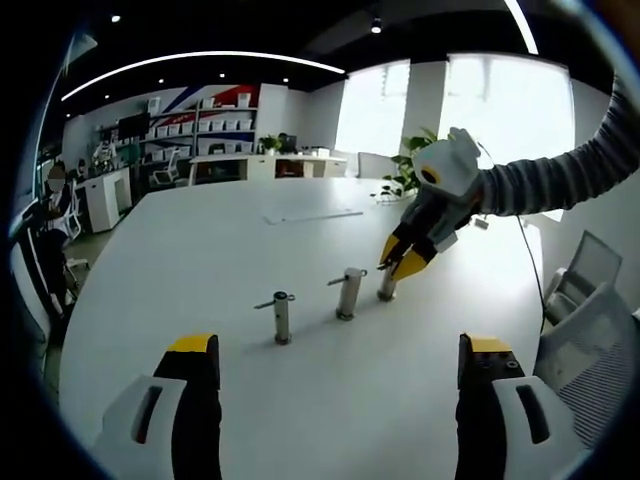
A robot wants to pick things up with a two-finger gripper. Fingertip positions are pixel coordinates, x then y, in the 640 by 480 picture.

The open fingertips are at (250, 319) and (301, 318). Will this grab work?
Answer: Yes

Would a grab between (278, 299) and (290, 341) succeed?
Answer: Yes

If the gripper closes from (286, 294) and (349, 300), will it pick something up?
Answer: No

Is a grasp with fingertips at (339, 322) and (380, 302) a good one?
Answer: No

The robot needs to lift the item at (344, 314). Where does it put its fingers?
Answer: [[338, 284], [364, 300]]

